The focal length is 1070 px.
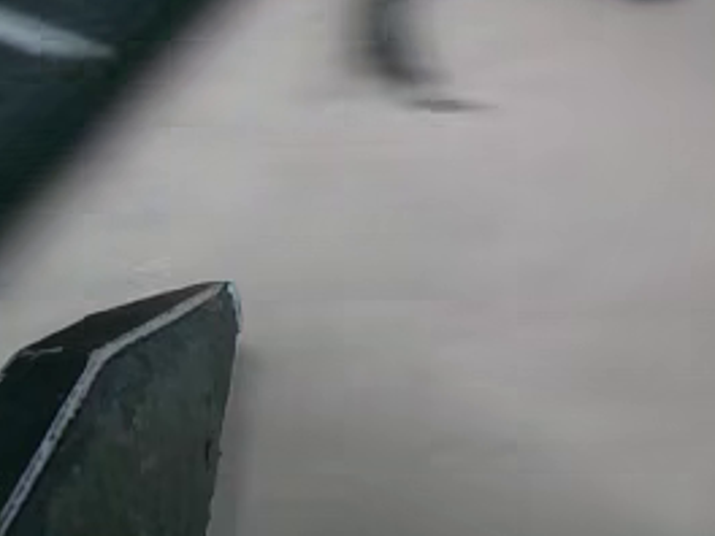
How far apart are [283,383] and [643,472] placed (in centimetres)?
3.9

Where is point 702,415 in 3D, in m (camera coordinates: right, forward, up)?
(0.036, 0.108, -0.015)

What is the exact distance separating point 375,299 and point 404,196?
0.02 metres

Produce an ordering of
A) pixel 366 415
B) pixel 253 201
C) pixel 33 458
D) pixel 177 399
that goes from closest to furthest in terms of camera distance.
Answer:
1. pixel 33 458
2. pixel 177 399
3. pixel 366 415
4. pixel 253 201

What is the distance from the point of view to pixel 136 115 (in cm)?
15.0

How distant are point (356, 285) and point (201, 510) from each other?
1.39 inches

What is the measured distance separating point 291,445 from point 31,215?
4.8 centimetres

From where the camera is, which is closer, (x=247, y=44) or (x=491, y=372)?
(x=491, y=372)

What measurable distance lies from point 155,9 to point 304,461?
0.222ft

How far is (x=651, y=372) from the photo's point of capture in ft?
0.37

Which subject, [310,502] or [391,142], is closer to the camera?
[310,502]

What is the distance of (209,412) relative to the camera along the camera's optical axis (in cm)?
10.2

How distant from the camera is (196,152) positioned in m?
0.14

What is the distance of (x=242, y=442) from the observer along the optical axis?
0.11 meters

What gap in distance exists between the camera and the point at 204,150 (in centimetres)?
14.4

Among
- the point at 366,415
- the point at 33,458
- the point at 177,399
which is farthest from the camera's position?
the point at 366,415

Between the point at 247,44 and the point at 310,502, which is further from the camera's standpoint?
the point at 247,44

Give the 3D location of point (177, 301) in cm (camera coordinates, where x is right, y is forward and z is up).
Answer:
(-1.5, 9.8, -0.3)

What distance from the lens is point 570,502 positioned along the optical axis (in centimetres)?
10.4

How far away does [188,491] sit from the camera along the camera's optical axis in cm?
9.5

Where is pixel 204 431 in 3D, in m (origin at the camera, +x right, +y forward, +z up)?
(-0.013, 0.100, -0.015)

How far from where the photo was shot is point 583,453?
107 millimetres
